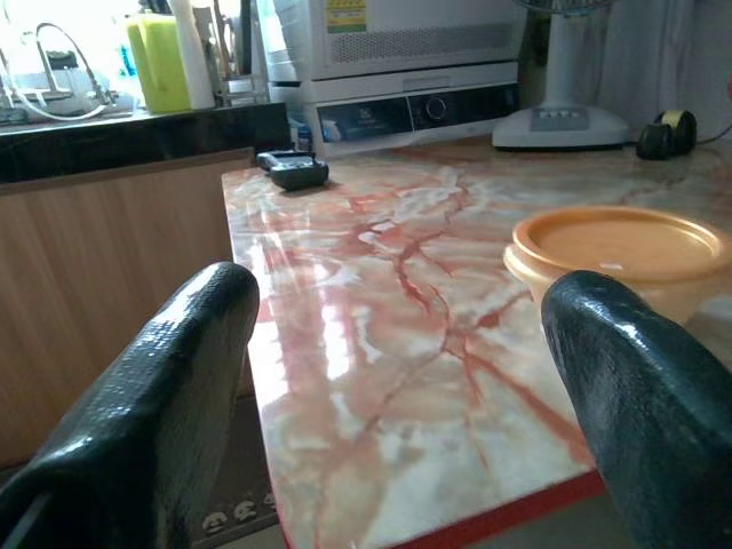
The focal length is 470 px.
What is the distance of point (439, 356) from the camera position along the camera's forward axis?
0.291 m

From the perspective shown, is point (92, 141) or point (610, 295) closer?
point (610, 295)

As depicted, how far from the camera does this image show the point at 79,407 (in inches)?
2.38

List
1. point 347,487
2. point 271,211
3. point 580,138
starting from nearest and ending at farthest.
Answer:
point 347,487, point 271,211, point 580,138

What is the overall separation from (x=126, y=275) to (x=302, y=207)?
2.258ft

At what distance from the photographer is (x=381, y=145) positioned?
1.090 m

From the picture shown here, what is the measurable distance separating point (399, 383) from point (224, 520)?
0.921m

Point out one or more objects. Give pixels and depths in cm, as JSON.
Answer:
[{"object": "bowl", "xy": [622, 257], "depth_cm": 29.3}]

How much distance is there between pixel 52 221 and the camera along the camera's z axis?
1.008m

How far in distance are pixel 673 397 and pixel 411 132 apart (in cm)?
114.6

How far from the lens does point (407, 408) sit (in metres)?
0.249

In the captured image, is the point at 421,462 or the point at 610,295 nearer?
the point at 610,295

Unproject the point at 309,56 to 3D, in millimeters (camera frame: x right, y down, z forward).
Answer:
(-122, -468, 987)

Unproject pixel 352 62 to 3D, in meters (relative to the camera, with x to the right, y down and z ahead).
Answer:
(-0.031, -0.474, 1.025)

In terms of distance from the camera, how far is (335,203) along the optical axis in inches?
25.08

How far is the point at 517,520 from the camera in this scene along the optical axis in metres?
0.199

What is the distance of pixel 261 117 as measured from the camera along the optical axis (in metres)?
1.111

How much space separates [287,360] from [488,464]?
14.0cm
